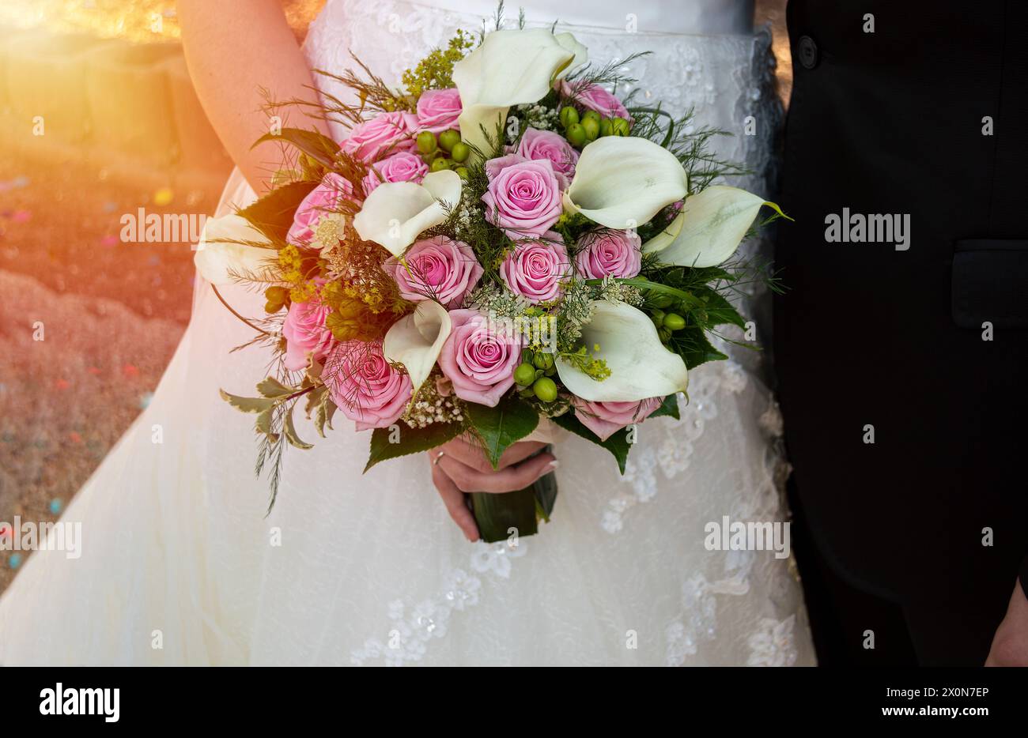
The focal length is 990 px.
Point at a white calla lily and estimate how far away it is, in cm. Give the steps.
Pixel: (625, 358)
Edge pixels: (557, 358), (688, 379)
Span in pixels = √((688 − 557)² + (379 − 358)²) = 133 px
Actual span ≈ 8.4 cm
Distance from the camera = focal length × actual span ÷ span in pixels = 990 × 8.4 ÷ 133 = 62.5 cm
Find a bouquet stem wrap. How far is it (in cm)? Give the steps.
Pixel: (514, 509)
Edge pixels: (478, 526), (556, 488)
Span in pixels = √((556 − 478)² + (526 − 488)²) = 87 px
Actual span ≈ 7.0 cm
Distance from the camera = focal length × actual span ÷ span in pixels = 990 × 7.0 ÷ 87 = 79.7 cm
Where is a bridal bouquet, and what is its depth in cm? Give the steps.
Pixel: (484, 262)
Edge pixels: (233, 311), (772, 205)
Span in pixels = √((772 − 233)² + (311 − 205)²) = 549 px
Actual span ≈ 36.5 cm
Distance from the camera = focal length × actual span ÷ span in pixels = 990 × 36.5 ÷ 549 = 65.8 cm
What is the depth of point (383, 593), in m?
0.832
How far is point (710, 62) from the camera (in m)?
0.827
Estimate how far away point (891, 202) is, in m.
0.780
